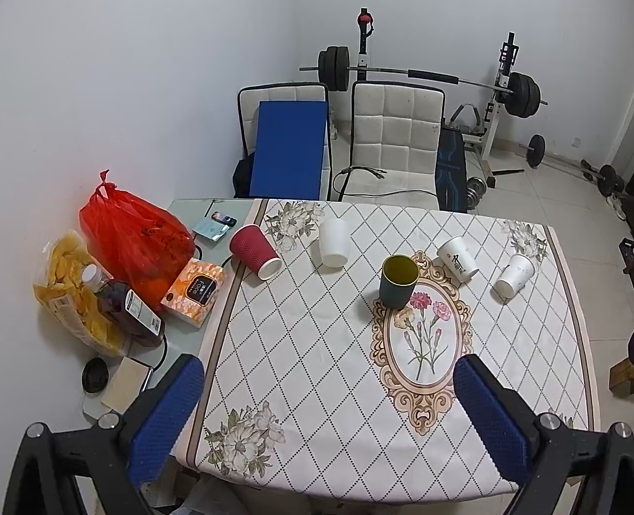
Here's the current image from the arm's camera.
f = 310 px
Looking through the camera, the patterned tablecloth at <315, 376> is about 55.8 centimeters away.
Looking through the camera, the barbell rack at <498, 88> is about 159.4 centimeters away.
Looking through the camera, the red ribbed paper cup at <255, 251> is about 66.8 centimeters away.
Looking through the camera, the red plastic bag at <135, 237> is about 59.3 centimeters away.
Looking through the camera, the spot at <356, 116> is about 126.0 centimeters away.
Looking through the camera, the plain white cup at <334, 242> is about 68.5 centimeters away.
